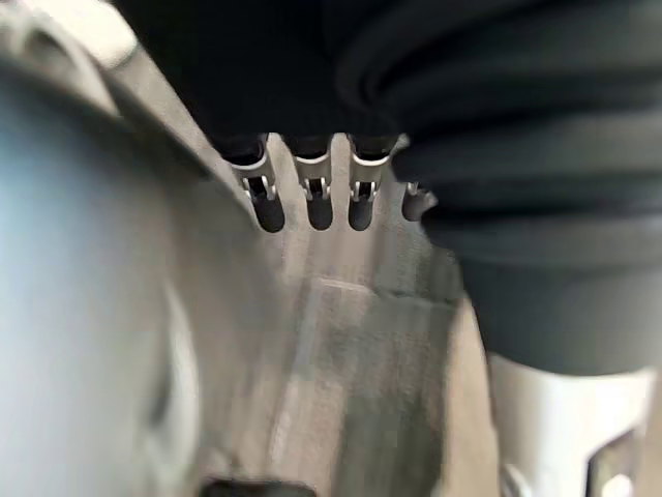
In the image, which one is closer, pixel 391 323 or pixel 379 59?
pixel 379 59

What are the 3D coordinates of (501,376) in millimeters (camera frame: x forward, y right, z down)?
(73, 37, 27)

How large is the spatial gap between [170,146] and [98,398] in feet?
0.379

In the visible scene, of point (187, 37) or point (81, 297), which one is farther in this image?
point (81, 297)

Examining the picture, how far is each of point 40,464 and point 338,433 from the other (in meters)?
0.486

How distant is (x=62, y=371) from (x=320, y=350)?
44.0 centimetres

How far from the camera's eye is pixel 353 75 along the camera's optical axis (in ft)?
0.200

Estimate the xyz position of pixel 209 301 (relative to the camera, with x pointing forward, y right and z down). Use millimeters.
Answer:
(183, -76, 25)

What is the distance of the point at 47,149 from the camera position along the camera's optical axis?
104mm

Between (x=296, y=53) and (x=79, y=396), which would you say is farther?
(x=79, y=396)

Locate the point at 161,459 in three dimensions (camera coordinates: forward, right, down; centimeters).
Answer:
(14.7, -8.3, 9.4)

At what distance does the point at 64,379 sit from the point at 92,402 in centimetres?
1.4

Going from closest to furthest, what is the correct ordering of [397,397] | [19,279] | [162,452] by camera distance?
[19,279] < [162,452] < [397,397]

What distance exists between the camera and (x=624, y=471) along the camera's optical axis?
0.225 feet

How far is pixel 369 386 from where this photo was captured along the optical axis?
1.736 feet

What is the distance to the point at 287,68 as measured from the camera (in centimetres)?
6.7

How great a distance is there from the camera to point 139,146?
5.28 inches

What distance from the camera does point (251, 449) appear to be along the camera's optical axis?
49.9cm

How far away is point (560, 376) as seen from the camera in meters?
0.064

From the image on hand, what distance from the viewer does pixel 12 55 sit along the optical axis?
0.375ft

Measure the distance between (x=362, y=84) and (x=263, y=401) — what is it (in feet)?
1.742

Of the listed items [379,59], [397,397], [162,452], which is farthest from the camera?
[397,397]
